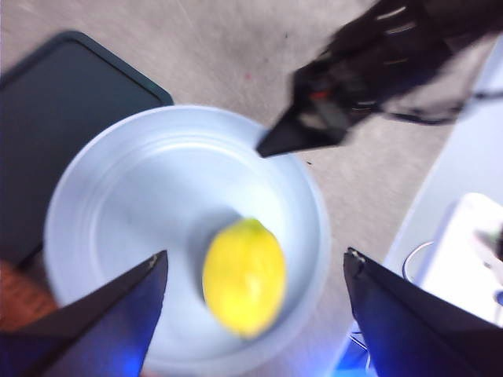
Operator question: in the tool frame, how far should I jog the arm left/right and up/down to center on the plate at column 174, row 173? 80 millimetres left; 33 millimetres down
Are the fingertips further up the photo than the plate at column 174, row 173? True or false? False
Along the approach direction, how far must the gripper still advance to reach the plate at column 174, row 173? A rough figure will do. About 215 millimetres
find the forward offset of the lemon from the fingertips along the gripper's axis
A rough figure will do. About 112 millimetres
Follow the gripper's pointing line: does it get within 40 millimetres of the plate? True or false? False
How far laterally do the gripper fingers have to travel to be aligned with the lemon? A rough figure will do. 11 millimetres left
